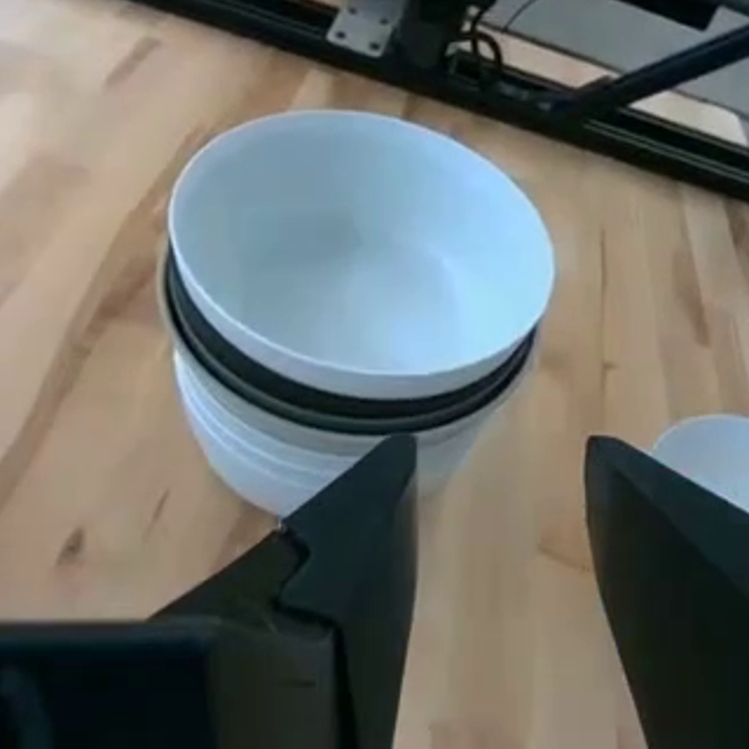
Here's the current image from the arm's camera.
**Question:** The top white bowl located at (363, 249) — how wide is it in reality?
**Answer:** ~15.4cm.

